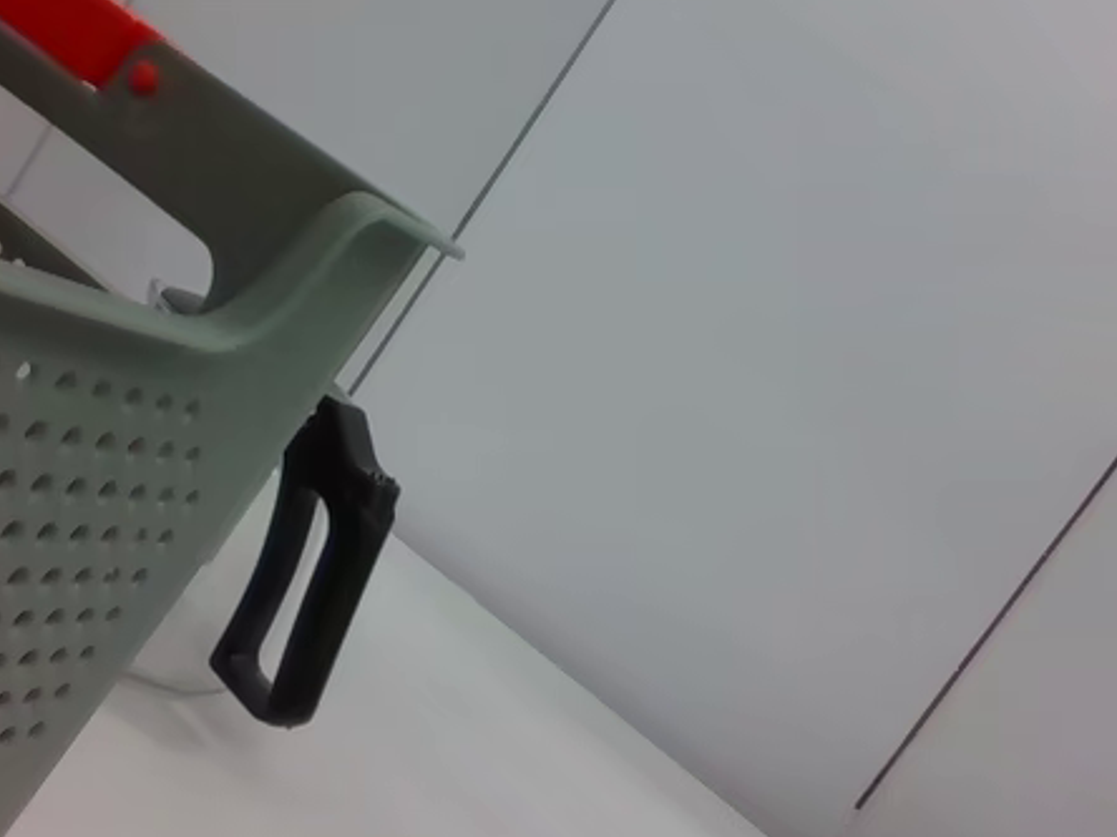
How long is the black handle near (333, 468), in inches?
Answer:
4.1 inches
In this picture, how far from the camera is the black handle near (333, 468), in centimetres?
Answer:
50.6 centimetres
